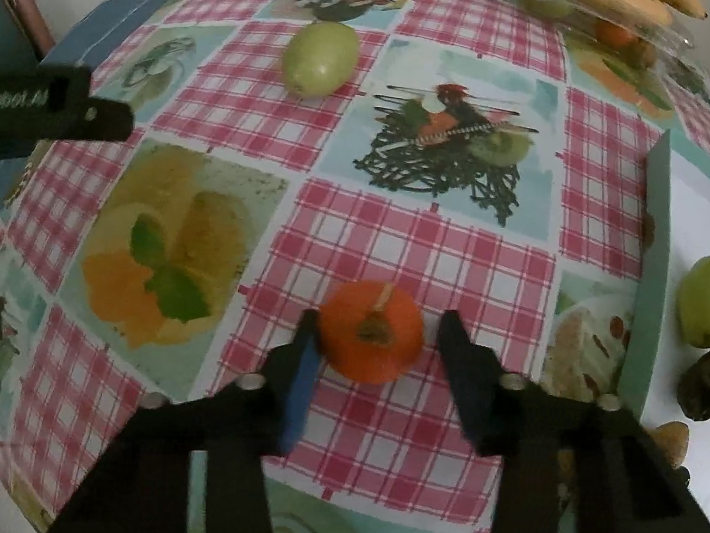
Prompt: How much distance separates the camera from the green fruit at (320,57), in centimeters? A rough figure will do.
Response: 16 centimeters

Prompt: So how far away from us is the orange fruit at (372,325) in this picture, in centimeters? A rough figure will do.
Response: 10 centimeters

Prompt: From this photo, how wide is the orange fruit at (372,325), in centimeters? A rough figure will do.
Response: 3 centimeters

